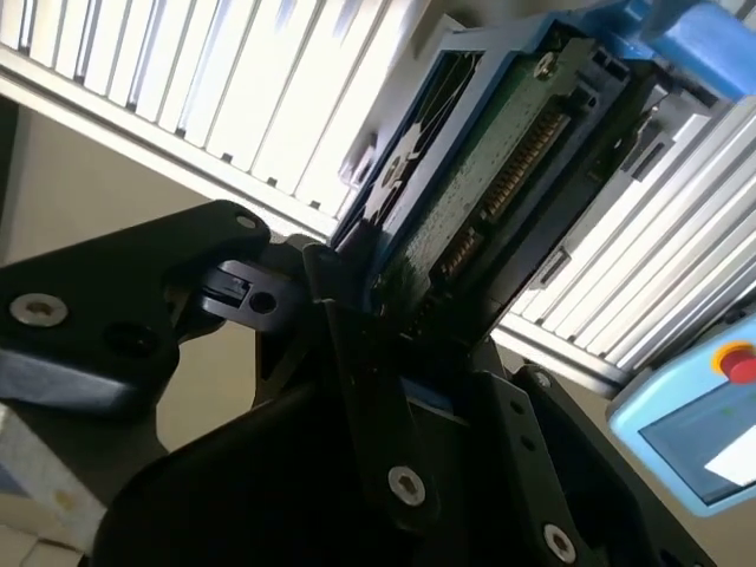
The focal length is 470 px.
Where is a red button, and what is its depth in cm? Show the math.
Pixel: (738, 363)
Edge pixels: (737, 349), (737, 383)
Size in the image = 383 − 349 = 34 px
Real size ≈ 2.9 cm
Depth = focal length × real size ÷ size in the image = 470 × 2.9 ÷ 34 = 40.1 cm
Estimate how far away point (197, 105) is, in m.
0.36
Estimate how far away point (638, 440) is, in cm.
45.5
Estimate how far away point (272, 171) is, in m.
0.39
